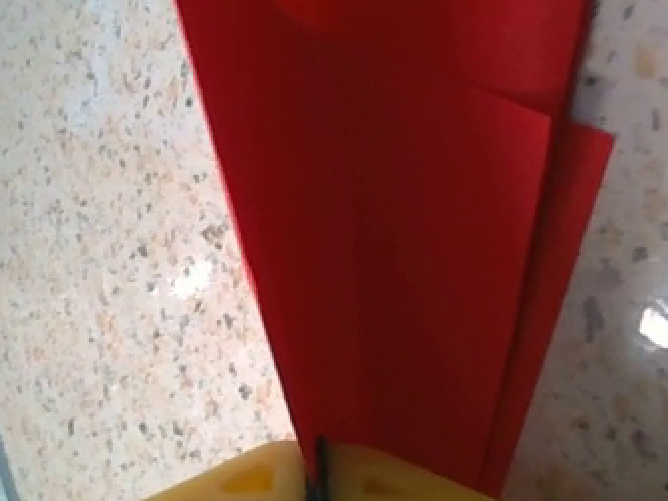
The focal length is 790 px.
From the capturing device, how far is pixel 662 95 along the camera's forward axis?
0.073m

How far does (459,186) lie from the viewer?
0.289ft

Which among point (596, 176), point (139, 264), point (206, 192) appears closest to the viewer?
point (596, 176)

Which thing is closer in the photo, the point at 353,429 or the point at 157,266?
the point at 353,429

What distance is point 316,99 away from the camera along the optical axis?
101 millimetres

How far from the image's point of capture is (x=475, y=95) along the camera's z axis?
85mm

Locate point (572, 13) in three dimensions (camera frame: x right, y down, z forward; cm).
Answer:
(2.3, -2.3, 7.7)

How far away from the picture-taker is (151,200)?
0.533 feet

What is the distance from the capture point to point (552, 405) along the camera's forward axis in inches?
3.40

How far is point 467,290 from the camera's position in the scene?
0.089 meters

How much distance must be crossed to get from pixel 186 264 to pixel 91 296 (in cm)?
5.4

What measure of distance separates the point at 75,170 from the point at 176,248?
5.9 centimetres

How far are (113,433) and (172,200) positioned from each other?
0.219 ft

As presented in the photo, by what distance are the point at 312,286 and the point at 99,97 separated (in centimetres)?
10.4

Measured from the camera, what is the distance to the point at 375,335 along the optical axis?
0.100 metres

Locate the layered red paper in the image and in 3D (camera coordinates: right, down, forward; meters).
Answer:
(407, 5), at (0.009, -0.029, 0.091)

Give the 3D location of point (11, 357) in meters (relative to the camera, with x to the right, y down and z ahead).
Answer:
(-0.107, 0.035, 0.260)

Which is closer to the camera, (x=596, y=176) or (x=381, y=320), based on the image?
(x=596, y=176)
